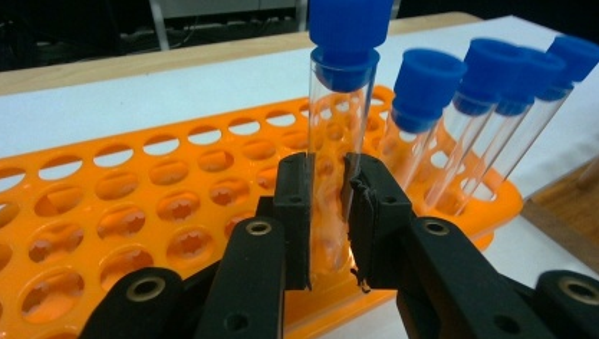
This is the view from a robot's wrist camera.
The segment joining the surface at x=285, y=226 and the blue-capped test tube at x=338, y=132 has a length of 0.03 meters.
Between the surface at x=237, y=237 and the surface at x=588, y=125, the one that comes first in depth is the surface at x=237, y=237.
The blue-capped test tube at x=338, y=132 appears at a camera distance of 0.07 meters.
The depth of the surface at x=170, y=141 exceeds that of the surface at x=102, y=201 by 0.04 meters.
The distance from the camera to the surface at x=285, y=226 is 0.08 meters.
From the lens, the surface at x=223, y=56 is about 0.39 meters away.
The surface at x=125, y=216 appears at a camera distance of 0.13 meters.
